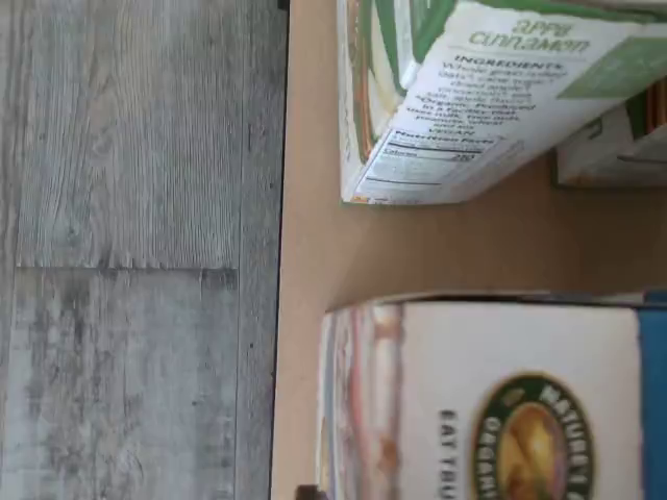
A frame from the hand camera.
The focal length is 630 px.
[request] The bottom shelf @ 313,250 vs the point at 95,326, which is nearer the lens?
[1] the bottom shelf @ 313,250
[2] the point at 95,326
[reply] 1
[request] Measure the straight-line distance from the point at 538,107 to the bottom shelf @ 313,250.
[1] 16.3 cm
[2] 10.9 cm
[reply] 1
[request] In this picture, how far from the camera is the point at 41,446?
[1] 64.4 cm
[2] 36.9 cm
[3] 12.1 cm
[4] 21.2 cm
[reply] 2
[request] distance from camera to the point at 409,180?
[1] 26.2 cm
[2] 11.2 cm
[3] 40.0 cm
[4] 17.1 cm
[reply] 1
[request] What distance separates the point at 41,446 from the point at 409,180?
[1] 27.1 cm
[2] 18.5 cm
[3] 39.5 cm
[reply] 1
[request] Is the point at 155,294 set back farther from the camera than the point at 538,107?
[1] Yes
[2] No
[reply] 1
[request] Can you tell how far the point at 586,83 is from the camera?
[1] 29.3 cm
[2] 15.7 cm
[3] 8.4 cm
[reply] 2
